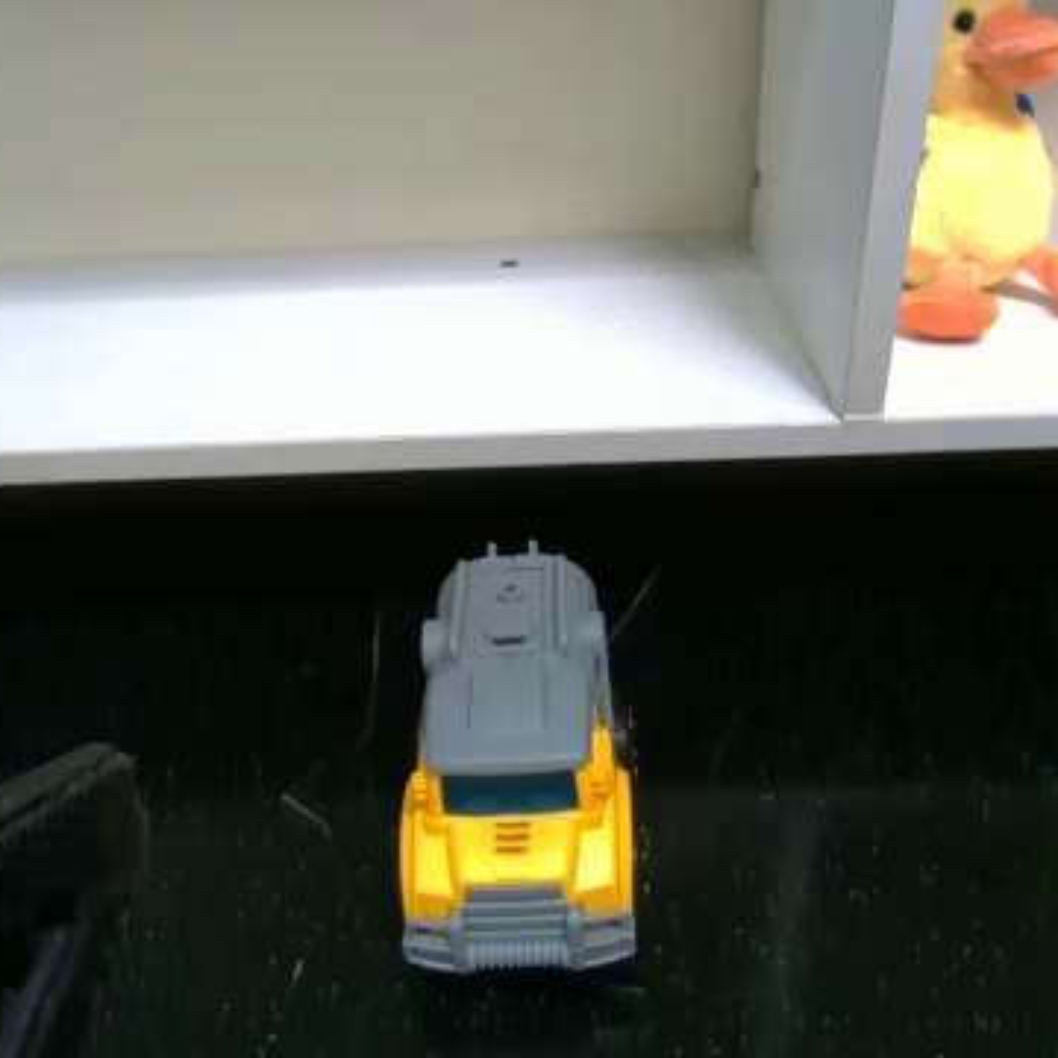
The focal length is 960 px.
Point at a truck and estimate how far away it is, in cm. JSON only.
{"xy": [518, 792], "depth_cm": 22.5}
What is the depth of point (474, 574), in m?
0.277
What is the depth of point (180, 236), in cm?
46.3
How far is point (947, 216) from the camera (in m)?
0.336
